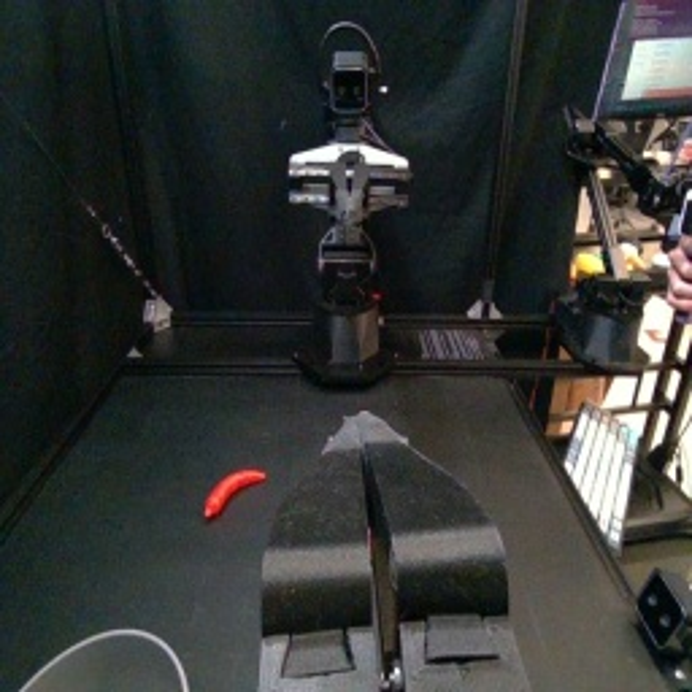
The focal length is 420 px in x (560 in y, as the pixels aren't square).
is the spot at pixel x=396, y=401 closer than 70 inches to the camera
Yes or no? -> Yes.
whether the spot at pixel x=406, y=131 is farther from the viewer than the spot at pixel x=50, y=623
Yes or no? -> Yes.
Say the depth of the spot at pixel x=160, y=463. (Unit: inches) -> 27.4
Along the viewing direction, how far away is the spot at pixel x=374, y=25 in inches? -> 37.0
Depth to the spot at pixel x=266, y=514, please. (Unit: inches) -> 23.6
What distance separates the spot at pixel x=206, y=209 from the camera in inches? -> 41.7
